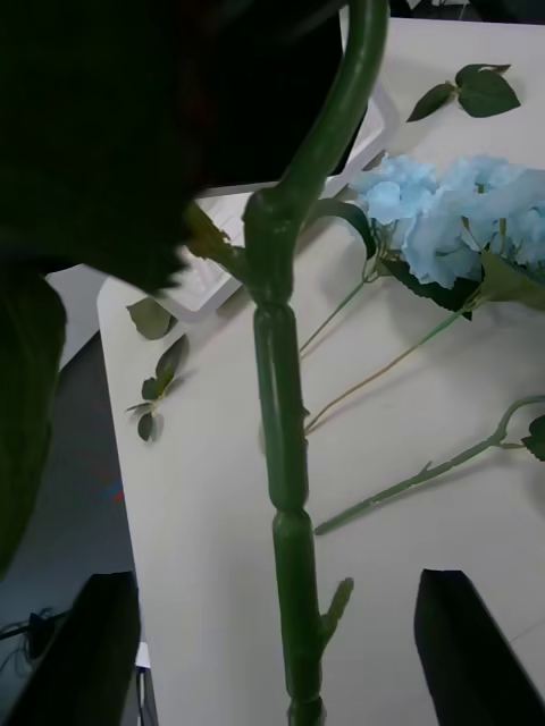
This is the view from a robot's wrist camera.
(1) Which one is closer up, the surface at (393, 178) or the surface at (348, 673)? Reply in plain English.
Solution: Comparing the surface at (393, 178) and the surface at (348, 673), the smaller distance from the camera belongs to the surface at (348, 673).
(2) Compute the norm of the vector from the surface at (321, 554) to the surface at (348, 673). Report lengths in inches. Reply in plain English.
Solution: The surface at (321, 554) and the surface at (348, 673) are 3.3 inches apart.
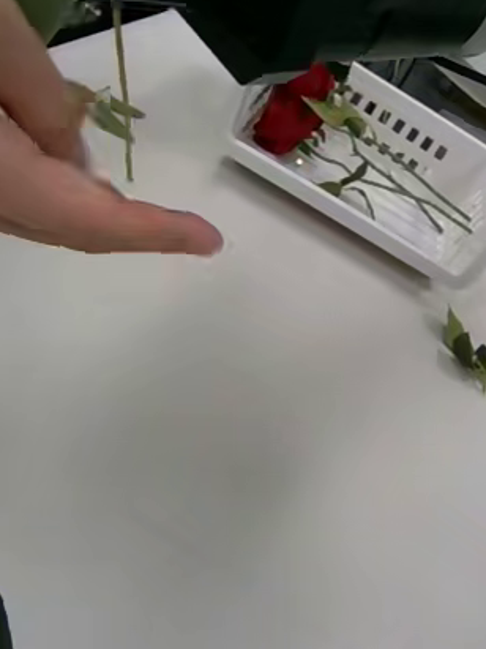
(3) Which one is closer up, the surface at (289, 422) or the surface at (27, 425)? Reply in plain English.
Solution: Comparing the surface at (289, 422) and the surface at (27, 425), the smaller distance from the camera belongs to the surface at (27, 425).
(4) Compute the norm of the vector from the surface at (27, 425) to the surface at (423, 308). Report lengths in inches. Reply in plain English.
Solution: The surface at (27, 425) and the surface at (423, 308) are 18.8 inches apart.
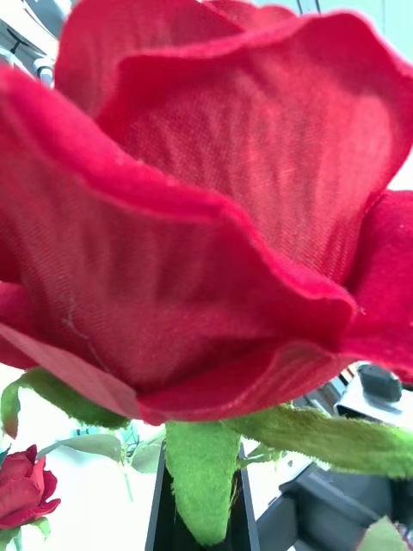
(5) Which one is closer up, the surface at (65, 461) or the surface at (34, 465)? Reply in plain English.
Solution: Comparing the surface at (65, 461) and the surface at (34, 465), the smaller distance from the camera belongs to the surface at (34, 465).
(6) Compute the norm of the vector from the surface at (127, 527) to the surface at (83, 475). Report lengths in inches. Reply in plain English.
Solution: The surface at (127, 527) and the surface at (83, 475) are 3.4 inches apart.
